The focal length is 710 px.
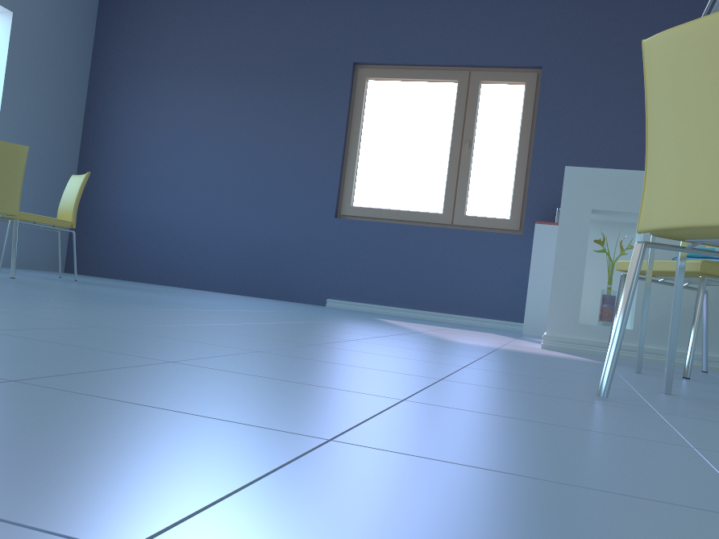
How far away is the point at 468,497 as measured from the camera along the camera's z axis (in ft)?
1.85

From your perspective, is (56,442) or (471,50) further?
(471,50)

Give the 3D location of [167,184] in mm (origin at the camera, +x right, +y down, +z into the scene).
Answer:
(-1661, -731, 6148)

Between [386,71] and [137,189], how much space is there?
239 centimetres

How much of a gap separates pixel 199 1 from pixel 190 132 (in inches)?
45.2

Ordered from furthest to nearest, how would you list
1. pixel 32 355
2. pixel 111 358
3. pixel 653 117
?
pixel 653 117, pixel 111 358, pixel 32 355

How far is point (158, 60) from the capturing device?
6245mm

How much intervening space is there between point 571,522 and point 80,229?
21.1 feet

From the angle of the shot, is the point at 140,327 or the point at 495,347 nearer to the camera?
the point at 140,327

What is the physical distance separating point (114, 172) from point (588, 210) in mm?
4541

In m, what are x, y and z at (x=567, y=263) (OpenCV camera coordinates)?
(0.89, -0.02, 3.11)

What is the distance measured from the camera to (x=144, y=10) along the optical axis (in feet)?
20.7

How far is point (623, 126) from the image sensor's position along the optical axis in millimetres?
5180

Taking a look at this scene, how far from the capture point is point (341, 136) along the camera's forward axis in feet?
18.9

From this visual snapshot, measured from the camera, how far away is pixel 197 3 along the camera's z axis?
6.18 meters

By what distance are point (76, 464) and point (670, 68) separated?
48.7 inches

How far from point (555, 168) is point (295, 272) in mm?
2161

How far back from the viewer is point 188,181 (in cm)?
609

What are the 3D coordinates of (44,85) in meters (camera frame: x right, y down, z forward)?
(-2.62, -1.53, 5.91)

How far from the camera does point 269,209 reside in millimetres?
5878

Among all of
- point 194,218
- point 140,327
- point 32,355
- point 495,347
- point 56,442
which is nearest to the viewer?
point 56,442

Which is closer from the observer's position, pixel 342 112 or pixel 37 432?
pixel 37 432

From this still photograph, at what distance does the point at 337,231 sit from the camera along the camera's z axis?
5708 mm
